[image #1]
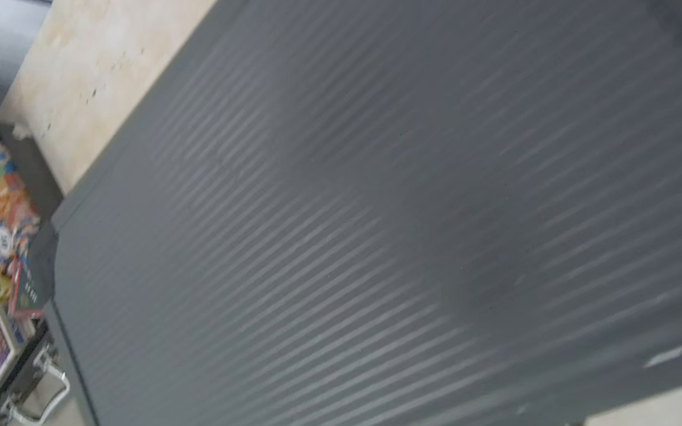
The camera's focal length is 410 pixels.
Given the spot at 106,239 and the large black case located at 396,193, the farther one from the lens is the spot at 106,239.
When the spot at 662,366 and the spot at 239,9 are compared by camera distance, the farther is the spot at 239,9.
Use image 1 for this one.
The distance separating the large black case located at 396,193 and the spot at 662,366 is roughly 8.8 cm.
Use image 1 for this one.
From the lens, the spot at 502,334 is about 14.1 cm away.
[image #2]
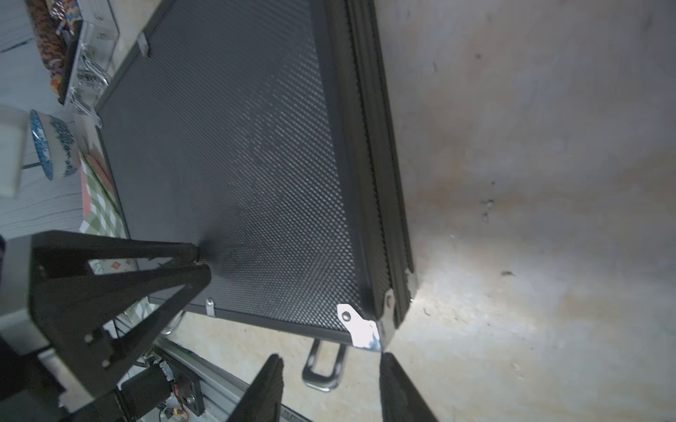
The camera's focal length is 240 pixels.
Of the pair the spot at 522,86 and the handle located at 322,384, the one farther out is the handle located at 322,384.
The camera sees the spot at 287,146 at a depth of 11.5 cm.
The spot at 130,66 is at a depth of 18.1 cm.
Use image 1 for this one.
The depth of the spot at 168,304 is 19.7 cm.
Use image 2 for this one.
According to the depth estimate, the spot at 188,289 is 15.9 cm from the camera.
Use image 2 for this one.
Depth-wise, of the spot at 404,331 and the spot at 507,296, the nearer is the spot at 507,296.
